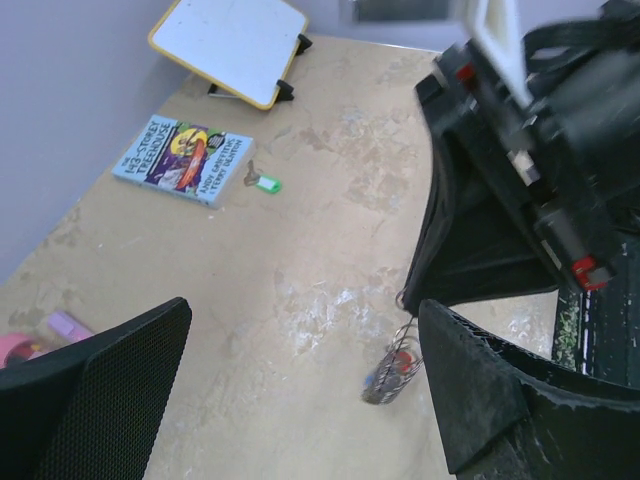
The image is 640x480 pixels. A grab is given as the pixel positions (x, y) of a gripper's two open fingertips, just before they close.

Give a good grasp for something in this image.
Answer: [[48, 313], [93, 341]]

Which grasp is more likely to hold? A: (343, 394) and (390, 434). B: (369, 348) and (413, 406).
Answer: B

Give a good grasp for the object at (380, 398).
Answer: [[371, 351], [423, 393]]

